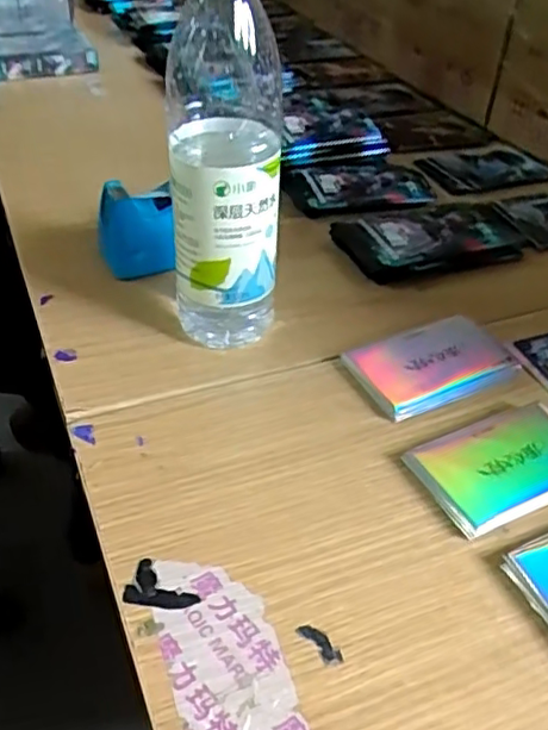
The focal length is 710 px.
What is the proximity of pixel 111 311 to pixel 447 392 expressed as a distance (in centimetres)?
22.9

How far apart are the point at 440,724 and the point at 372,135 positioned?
20.68 inches

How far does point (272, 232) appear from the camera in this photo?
418 millimetres

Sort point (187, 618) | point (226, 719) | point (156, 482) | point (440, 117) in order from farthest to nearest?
point (440, 117), point (156, 482), point (187, 618), point (226, 719)

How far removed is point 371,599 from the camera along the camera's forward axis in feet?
1.073

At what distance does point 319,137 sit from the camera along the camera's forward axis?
0.675 meters

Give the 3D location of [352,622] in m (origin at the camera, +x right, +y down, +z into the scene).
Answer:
(0.035, 0.116, 0.318)

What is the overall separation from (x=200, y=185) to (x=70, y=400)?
0.479 feet

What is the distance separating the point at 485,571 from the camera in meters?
0.342

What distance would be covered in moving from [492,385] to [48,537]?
34.63 inches

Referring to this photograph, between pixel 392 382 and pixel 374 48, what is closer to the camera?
pixel 392 382

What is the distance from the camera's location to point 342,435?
1.329 ft

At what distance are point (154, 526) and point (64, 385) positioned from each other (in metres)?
0.122

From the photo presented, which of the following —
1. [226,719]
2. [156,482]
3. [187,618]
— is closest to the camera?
[226,719]

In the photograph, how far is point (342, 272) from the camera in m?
0.548

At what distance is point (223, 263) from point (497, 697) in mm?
259

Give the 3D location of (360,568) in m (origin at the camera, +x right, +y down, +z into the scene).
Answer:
(0.041, 0.098, 0.340)

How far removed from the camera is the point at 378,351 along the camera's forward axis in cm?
45.8

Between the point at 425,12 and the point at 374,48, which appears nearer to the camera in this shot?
the point at 425,12

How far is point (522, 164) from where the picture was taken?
0.710 metres

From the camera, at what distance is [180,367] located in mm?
443

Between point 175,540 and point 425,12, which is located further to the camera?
point 425,12

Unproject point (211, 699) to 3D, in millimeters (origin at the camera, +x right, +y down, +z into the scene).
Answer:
(-26, 138, 288)
